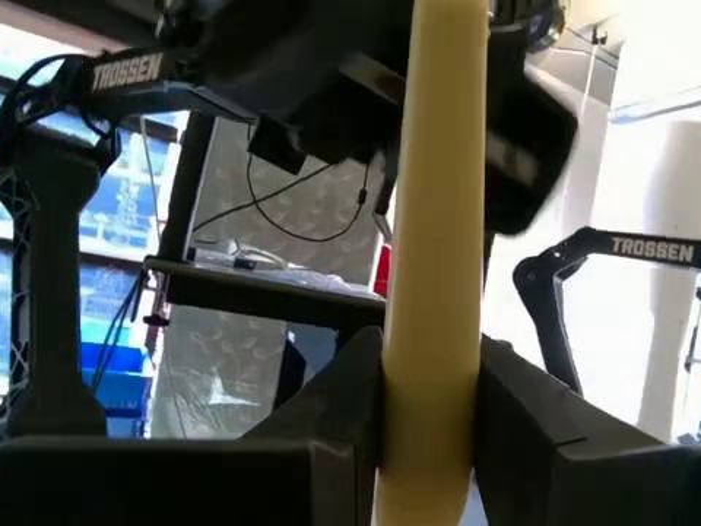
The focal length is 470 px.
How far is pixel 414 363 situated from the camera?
0.255ft

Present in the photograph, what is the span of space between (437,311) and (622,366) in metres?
2.769

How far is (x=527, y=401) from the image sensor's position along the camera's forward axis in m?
0.067

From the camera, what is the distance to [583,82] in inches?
86.30

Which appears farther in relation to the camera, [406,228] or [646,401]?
[646,401]

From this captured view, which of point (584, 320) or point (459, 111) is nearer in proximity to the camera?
point (459, 111)

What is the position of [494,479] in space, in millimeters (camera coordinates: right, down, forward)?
(21, 32, 68)

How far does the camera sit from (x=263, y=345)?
189.3cm

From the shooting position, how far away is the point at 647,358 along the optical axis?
232.2 centimetres

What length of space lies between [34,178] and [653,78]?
7.157 ft

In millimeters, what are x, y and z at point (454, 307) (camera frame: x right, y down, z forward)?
(18, 7, 78)

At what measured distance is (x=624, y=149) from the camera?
2025mm

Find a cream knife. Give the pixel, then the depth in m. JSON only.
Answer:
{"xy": [433, 219], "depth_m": 0.081}

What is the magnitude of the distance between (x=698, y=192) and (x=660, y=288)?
610 mm

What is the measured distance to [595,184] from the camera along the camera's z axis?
2.241 metres

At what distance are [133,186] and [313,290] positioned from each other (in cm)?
213.5

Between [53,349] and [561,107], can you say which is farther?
[53,349]

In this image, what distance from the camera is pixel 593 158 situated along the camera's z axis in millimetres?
2239
